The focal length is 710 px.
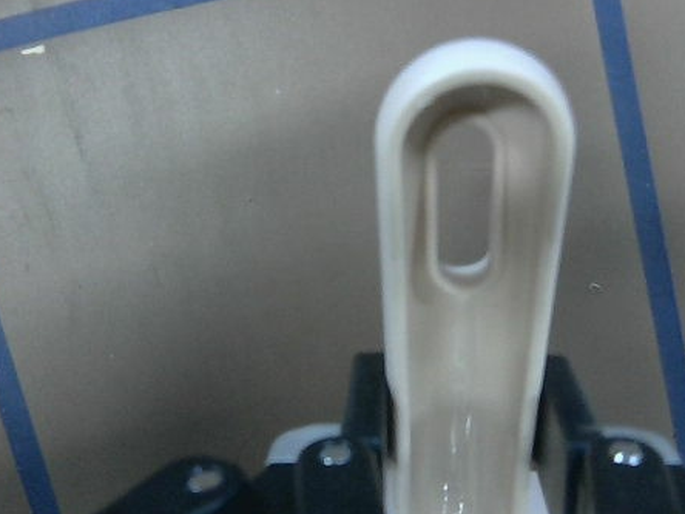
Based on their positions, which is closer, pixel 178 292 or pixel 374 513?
pixel 374 513

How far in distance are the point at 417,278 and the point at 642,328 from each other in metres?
0.132

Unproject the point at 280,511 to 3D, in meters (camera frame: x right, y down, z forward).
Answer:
(-0.009, 0.038, 0.110)

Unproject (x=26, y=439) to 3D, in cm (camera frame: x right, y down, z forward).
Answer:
(-11.0, 6.4, 26.2)

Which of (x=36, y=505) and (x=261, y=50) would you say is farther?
(x=36, y=505)

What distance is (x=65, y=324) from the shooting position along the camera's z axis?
0.258 metres

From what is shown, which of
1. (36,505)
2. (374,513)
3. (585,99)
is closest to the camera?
(374,513)

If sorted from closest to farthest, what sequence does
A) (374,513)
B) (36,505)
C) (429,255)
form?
1. (374,513)
2. (429,255)
3. (36,505)

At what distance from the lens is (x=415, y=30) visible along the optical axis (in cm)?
24.0

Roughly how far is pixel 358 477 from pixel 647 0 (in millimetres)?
205

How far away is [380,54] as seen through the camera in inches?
9.50

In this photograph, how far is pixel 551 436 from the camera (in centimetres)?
13.1

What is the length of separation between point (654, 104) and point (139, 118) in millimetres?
177

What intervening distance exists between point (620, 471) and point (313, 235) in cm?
16.1

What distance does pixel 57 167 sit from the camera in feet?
0.826

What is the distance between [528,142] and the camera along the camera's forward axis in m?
0.135

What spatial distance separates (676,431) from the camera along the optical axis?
0.250m

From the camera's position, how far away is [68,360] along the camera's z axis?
0.849ft

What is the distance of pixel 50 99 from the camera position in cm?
24.9

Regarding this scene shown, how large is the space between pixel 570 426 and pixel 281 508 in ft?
0.168

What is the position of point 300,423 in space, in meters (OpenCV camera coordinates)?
(-0.015, 0.059, 0.256)

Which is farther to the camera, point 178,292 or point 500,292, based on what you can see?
point 178,292

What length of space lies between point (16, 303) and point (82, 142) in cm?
6.0
